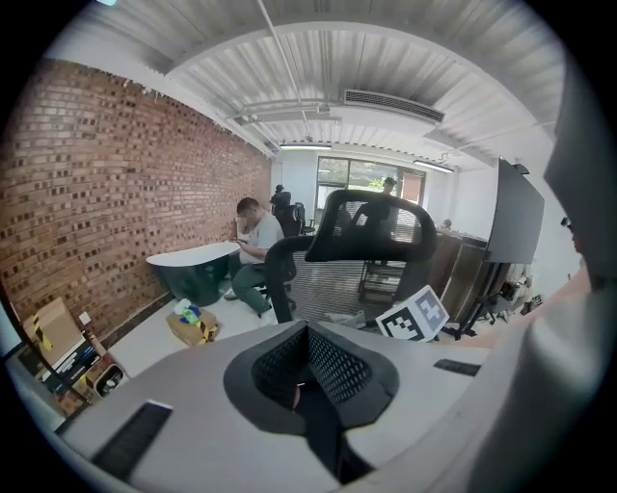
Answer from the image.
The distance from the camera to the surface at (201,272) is 1.22 meters.
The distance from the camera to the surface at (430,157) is 2.83 meters.
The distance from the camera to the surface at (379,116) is 1.50 meters.
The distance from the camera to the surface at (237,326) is 1.19 meters.
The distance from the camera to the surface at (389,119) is 1.54 meters.
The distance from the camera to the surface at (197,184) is 1.61 meters.
